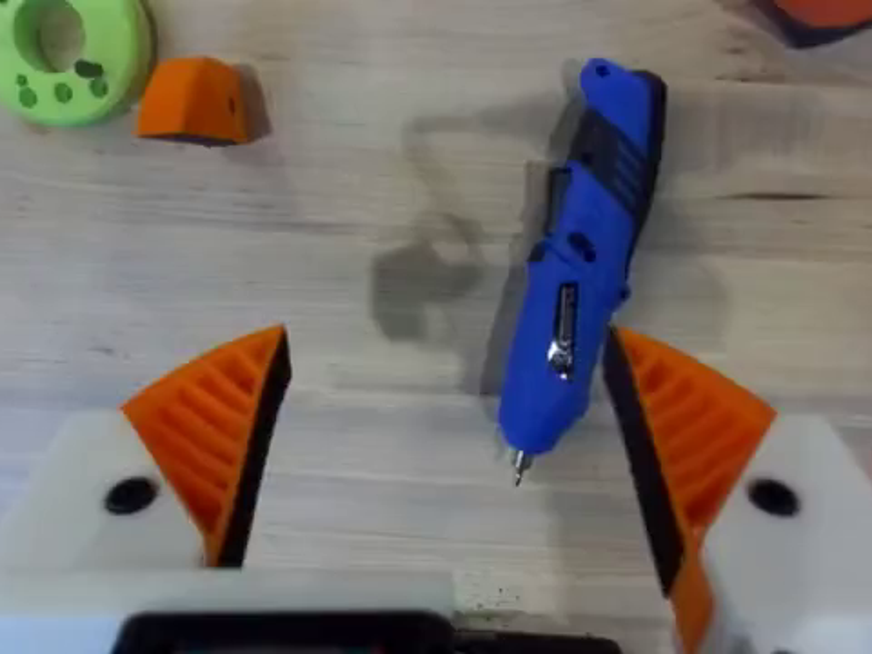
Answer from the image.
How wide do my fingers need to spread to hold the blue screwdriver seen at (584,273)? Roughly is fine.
Approximately 2 in.

